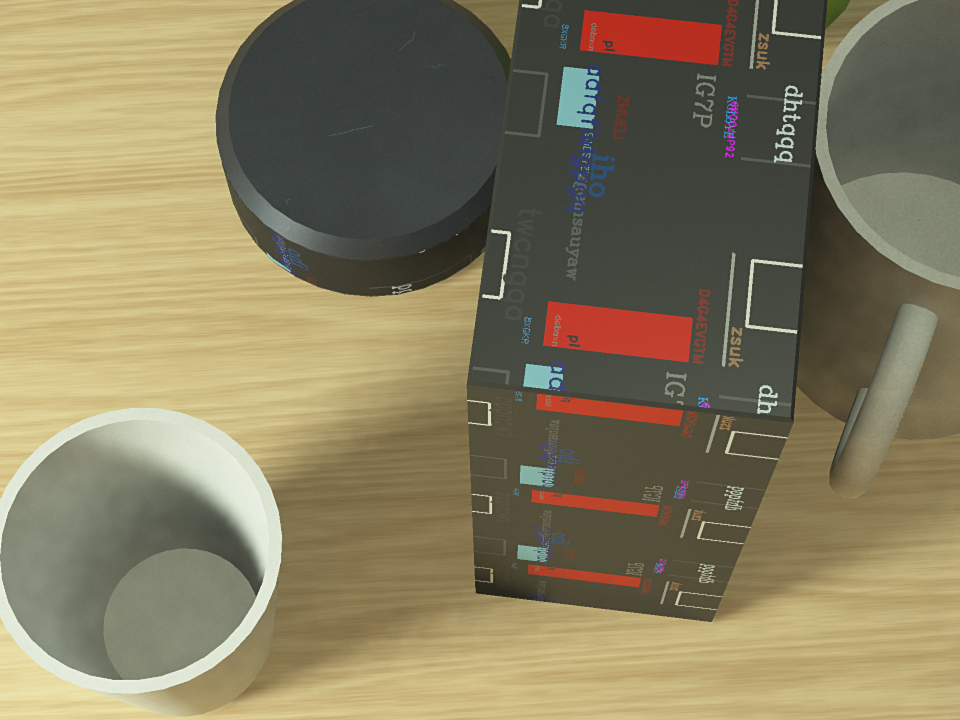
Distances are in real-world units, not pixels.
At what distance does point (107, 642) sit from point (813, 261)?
0.209 metres

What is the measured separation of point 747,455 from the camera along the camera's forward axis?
43.2cm

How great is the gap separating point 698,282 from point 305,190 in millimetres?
181

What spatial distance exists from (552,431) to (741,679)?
6.16 inches

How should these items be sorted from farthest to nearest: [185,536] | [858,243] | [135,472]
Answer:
1. [185,536]
2. [135,472]
3. [858,243]

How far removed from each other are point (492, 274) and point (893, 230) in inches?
8.48

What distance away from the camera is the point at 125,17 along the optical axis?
0.632m

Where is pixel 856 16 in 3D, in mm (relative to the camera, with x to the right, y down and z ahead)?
(111, -101, 630)

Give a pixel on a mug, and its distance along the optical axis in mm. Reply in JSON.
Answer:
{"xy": [913, 210], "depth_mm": 604}

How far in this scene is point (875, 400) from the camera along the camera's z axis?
1.630ft

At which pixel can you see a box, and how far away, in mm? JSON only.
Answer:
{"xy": [641, 296], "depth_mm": 418}

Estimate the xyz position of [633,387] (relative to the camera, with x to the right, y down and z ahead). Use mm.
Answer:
(30, 5, 412)

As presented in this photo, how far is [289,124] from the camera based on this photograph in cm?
58.1

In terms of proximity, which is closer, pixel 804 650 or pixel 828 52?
pixel 804 650

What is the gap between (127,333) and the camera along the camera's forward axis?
598 millimetres

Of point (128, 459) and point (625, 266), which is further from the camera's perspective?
point (128, 459)

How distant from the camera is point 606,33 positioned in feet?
1.439

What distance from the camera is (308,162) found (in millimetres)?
577

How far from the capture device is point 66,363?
595 millimetres
